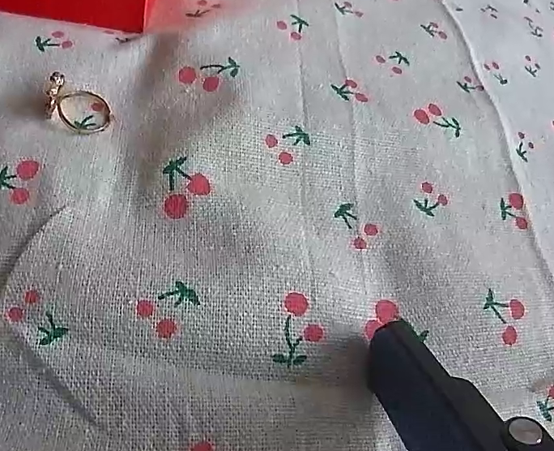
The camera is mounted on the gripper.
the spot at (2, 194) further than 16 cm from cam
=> no
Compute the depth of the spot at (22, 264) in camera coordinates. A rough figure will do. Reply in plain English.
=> The spot at (22, 264) lies at roughly 10 cm from the camera.
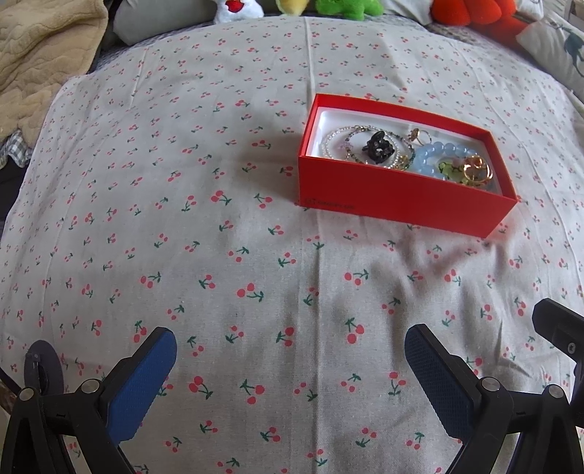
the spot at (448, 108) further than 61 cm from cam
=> no
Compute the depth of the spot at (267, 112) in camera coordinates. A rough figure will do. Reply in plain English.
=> The spot at (267, 112) lies at roughly 29 cm from the camera.
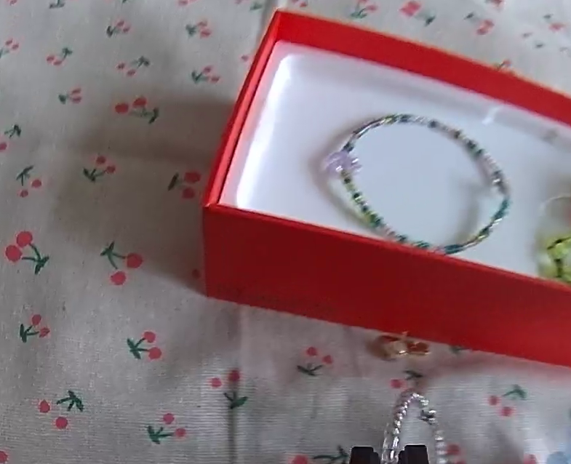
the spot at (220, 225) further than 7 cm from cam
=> yes
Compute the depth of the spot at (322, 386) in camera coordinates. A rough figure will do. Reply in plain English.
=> The spot at (322, 386) lies at roughly 18 cm from the camera.
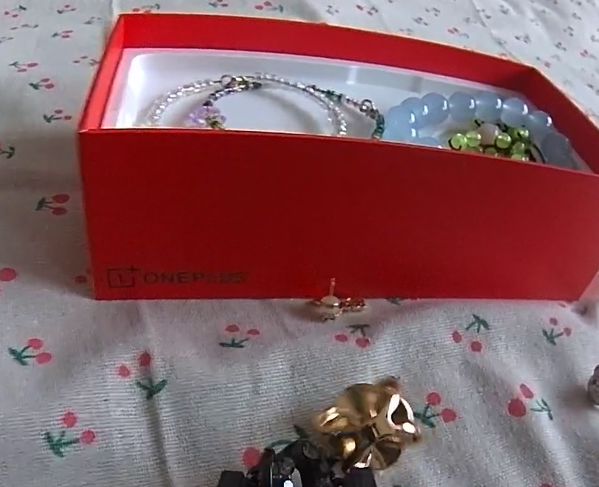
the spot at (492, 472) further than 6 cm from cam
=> yes
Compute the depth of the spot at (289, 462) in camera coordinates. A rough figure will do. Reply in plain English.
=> The spot at (289, 462) lies at roughly 11 cm from the camera.
